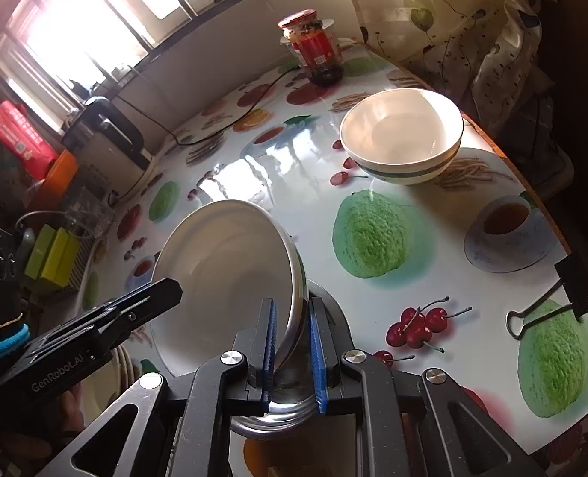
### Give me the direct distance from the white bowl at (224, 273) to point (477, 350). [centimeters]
18.7 centimeters

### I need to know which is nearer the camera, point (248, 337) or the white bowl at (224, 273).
point (248, 337)

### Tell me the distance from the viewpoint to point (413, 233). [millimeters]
209 millimeters

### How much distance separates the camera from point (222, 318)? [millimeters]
159 millimeters

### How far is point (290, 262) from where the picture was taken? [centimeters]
12.0 centimeters

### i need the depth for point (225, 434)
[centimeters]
5.2 centimeters

